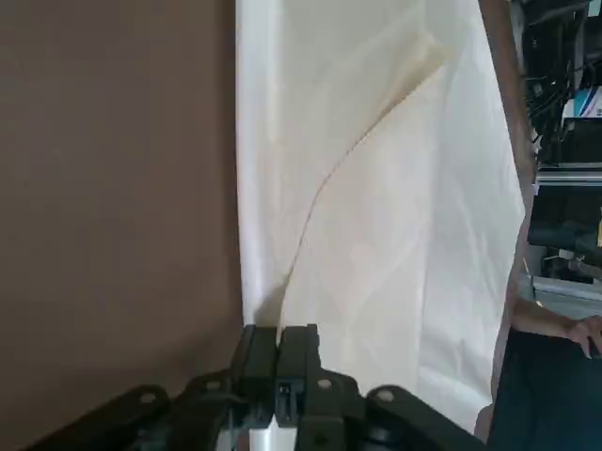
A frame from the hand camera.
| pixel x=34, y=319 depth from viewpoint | 116 mm |
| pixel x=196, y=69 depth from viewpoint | 152 mm |
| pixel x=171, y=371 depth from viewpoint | 156 mm |
